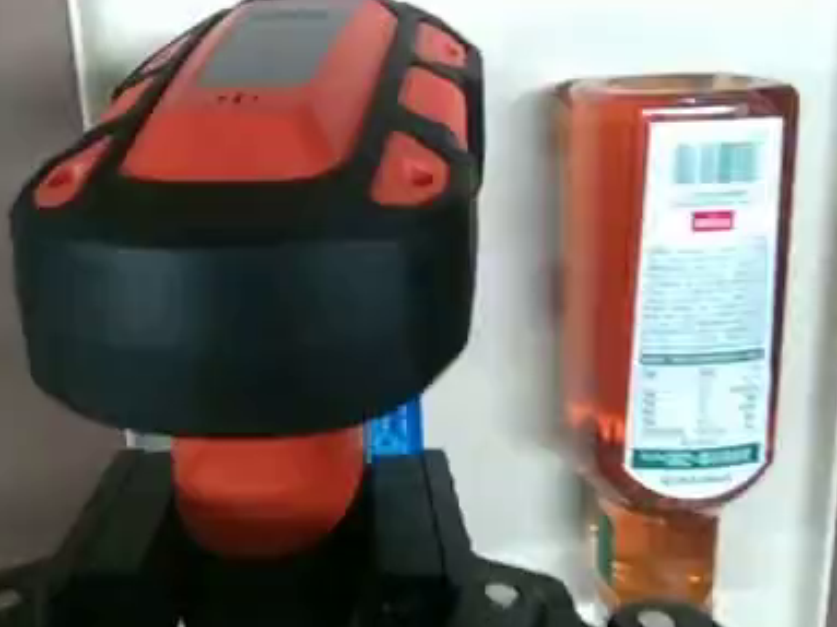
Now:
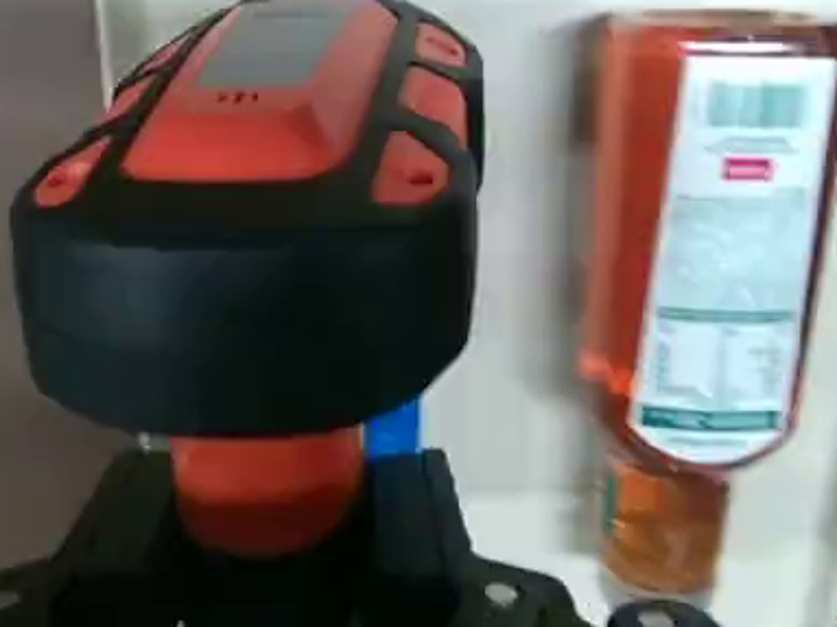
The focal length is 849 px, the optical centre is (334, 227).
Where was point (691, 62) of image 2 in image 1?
[654, 126]
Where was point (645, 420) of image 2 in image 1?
[636, 462]
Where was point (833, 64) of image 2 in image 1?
[779, 122]
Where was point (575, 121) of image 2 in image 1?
[547, 182]
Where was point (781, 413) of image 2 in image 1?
[761, 447]
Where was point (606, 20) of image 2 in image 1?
[569, 90]
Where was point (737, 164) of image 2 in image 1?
[703, 217]
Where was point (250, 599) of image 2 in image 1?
moved
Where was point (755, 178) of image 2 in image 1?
[720, 228]
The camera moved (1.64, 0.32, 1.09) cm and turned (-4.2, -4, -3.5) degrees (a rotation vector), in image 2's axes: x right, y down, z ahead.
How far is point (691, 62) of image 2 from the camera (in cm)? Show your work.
In image 1: (654, 126)
Lens distortion: small
Without the rotation = (654, 126) rotated by (4.2, 4, 3.5) degrees = (735, 81)
Parallax in x = 735 - 691 = 44 px
Pixels from centre = 735 - 334 = 401 px
Depth = (focal length * move right - pixels from centre * move ahead) / parallax = (849 * 1.64 - 401 * 1.09) / 44 = (1392.36 - 437.09) / 44 = 955.27 / 44 = 21.7 cm
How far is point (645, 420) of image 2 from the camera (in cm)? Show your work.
In image 1: (636, 462)
Lens distortion: small
Without the rotation = (636, 462) rotated by (4.2, 4, 3.5) degrees = (685, 421)
Parallax in x = 685 - 645 = 40 px
Pixels from centre = 685 - 334 = 351 px
Depth = (focal length * move right - pixels from centre * move ahead) / parallax = (849 * 1.64 - 351 * 1.09) / 40 = (1392.36 - 382.59) / 40 = 1009.77 / 40 = 25.2 cm
